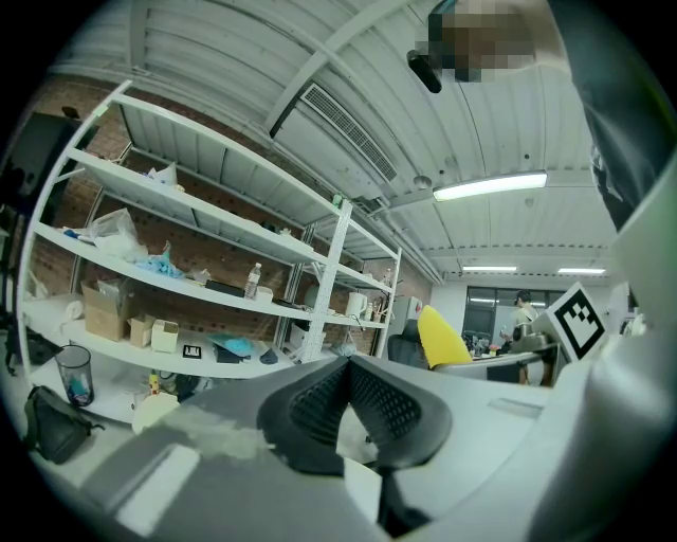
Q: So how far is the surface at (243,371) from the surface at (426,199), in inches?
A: 94.5
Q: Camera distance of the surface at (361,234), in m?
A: 1.450
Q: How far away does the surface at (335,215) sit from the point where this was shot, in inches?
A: 47.6
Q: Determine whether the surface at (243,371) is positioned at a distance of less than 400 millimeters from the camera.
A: nope
